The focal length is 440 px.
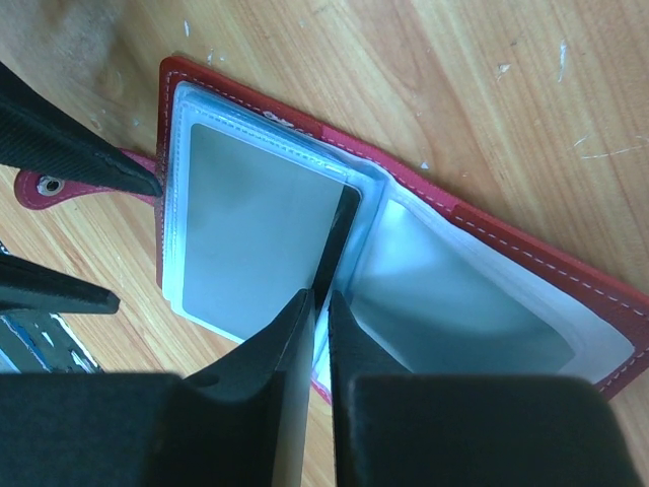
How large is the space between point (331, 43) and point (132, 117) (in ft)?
0.284

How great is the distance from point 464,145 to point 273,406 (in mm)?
77

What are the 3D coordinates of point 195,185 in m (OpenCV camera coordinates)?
(-0.042, -0.019, 0.142)

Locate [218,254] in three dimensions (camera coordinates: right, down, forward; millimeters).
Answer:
(-37, 4, 155)

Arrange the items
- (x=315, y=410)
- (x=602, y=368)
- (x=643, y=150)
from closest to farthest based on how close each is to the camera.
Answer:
(x=643, y=150) → (x=602, y=368) → (x=315, y=410)

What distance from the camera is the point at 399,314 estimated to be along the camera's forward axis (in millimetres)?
132

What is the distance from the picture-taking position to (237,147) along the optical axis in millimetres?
128

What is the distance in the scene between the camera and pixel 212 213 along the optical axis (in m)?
0.146

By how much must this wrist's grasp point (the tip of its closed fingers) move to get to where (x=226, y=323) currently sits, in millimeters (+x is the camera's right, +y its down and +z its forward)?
(-37, 13, 24)

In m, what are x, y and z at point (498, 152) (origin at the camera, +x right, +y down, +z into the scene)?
(0.043, -0.023, 0.107)

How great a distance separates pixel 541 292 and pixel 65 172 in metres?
0.145

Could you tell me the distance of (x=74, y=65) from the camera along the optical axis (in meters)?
0.162

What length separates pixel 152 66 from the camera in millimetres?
145

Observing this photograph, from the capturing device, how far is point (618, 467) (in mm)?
29

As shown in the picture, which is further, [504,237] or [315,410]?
[315,410]

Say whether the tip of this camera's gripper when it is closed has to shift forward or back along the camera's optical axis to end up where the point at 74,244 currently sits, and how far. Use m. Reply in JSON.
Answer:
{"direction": "forward", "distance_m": 0.075}

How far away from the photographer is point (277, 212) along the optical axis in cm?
13.5

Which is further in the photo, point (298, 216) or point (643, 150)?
point (298, 216)

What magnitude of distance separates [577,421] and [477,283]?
0.089 metres

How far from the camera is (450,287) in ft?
0.395

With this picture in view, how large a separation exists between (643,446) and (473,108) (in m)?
0.113

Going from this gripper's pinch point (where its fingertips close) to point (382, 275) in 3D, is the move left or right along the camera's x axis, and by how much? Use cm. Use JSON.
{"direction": "right", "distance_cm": 1.9}

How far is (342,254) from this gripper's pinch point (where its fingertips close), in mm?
23

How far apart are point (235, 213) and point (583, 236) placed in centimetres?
10.0

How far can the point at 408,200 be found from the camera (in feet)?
0.382

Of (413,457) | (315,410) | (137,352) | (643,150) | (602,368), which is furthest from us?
(137,352)

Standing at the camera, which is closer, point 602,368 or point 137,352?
point 602,368
